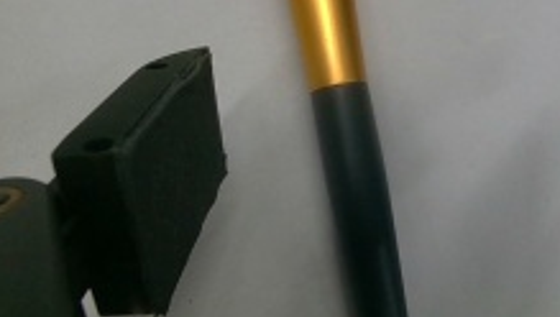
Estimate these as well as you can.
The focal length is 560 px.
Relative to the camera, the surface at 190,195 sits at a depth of 96 millimetres.
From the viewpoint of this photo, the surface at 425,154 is 124 millimetres away.
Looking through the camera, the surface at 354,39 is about 117 millimetres away.
